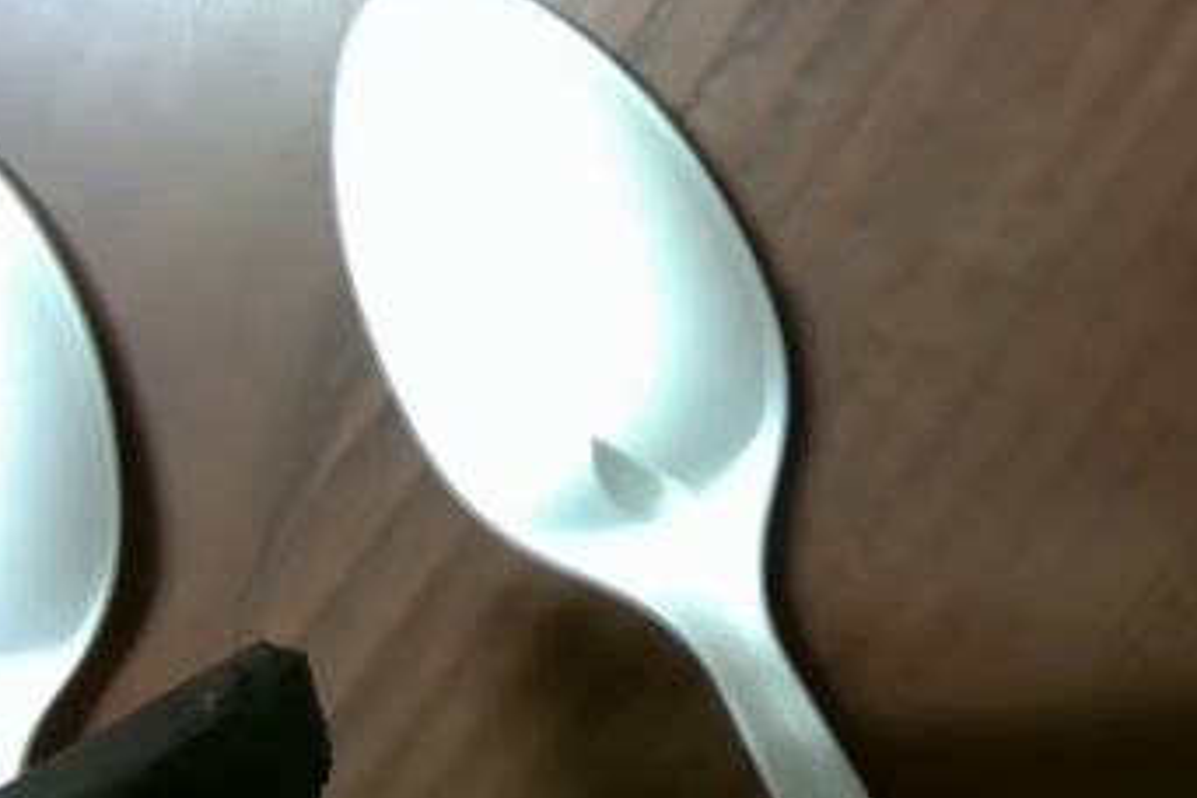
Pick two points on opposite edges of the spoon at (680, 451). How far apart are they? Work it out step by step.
Physical size ≈ 3.2 cm
Edge pixels: (502, 531), (787, 404)
Apparent size = √((787 - 502)² + (531 - 404)²) = 312 px
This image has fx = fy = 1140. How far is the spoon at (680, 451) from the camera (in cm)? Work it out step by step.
Depth = focal length · physical size / apparent size = 1140 · 3.2 / 312 = 11.7 cm
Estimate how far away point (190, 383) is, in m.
0.117
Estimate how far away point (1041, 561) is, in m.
0.117
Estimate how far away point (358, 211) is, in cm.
11.1
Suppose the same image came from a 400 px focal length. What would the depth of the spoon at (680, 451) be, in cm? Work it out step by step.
Depth = focal length · physical size / apparent size = 400 · 3.2 / 312 = 4.1 cm
